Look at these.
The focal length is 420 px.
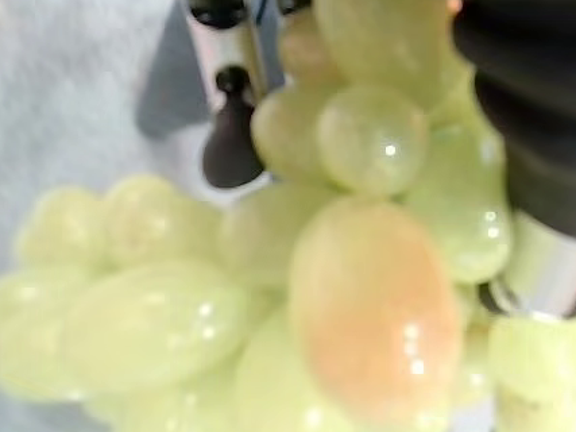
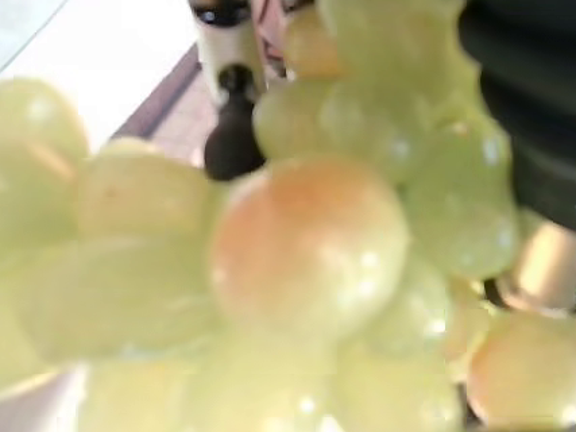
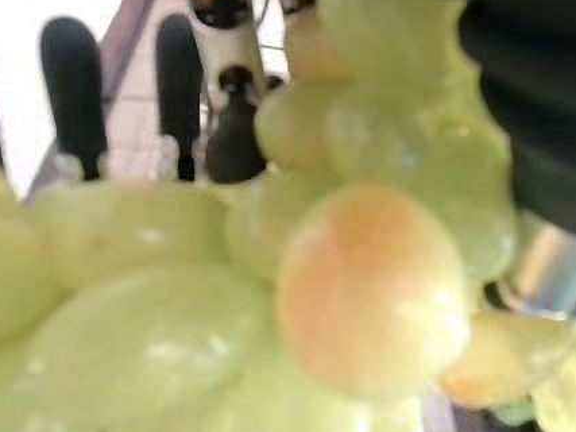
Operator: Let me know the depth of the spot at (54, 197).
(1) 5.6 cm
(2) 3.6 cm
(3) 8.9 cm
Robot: (3) 8.9 cm
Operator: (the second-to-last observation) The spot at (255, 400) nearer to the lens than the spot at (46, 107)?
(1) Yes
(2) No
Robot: (1) Yes
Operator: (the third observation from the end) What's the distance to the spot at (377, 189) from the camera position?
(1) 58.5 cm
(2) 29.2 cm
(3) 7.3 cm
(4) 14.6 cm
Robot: (3) 7.3 cm
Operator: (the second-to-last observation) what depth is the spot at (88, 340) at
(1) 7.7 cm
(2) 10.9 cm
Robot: (1) 7.7 cm
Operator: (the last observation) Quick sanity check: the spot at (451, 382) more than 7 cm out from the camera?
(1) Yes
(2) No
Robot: (1) Yes
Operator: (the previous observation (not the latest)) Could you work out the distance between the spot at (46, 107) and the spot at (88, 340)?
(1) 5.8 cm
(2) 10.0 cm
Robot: (1) 5.8 cm
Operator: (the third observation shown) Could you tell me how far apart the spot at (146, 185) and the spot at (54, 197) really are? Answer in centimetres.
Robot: 1.7 cm
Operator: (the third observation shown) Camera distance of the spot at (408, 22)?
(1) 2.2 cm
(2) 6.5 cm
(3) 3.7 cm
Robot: (2) 6.5 cm
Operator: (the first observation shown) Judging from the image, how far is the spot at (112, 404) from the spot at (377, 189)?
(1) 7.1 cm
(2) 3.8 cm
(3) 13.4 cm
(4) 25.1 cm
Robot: (1) 7.1 cm
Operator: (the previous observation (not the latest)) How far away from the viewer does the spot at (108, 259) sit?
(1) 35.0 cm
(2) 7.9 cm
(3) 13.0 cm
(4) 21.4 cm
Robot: (2) 7.9 cm
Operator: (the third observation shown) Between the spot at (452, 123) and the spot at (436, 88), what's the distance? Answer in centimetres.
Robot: 0.7 cm
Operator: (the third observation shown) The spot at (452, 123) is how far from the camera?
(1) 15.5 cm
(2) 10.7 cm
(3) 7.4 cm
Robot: (3) 7.4 cm
